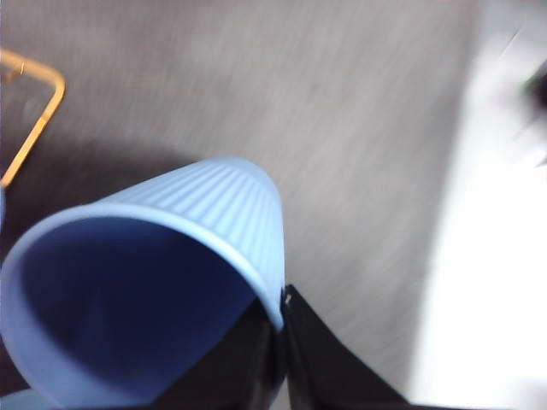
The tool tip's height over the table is 0.138 m.
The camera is 0.261 m above the table.
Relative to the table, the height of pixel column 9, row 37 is 0.000 m.
